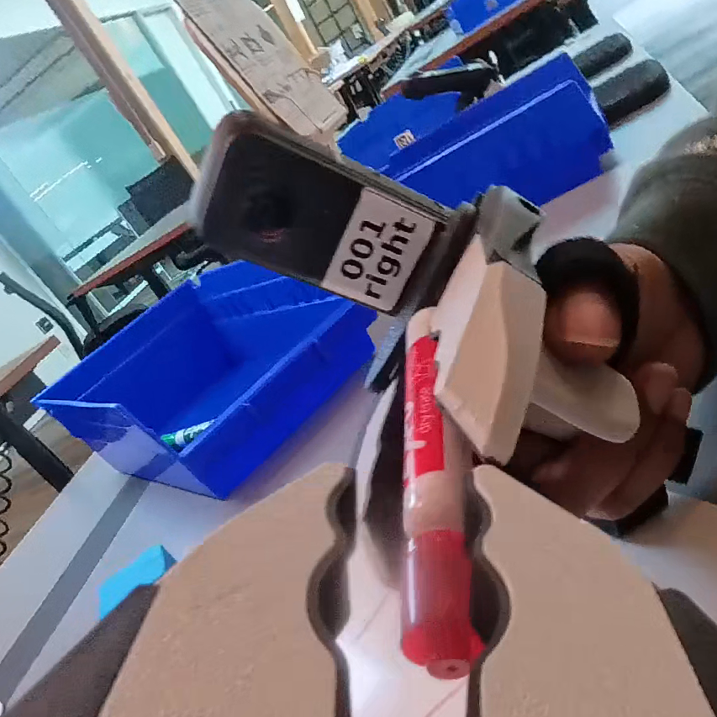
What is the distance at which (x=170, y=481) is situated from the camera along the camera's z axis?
1.898 feet

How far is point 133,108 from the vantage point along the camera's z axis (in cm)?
572.8

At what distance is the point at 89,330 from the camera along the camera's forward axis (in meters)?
4.41

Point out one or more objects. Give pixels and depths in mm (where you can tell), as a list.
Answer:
- green marker (187, 433)
- blue bin (217, 376): 802 mm
- small blue block (129, 577)

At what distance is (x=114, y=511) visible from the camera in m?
0.63

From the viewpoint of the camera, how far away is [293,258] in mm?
263
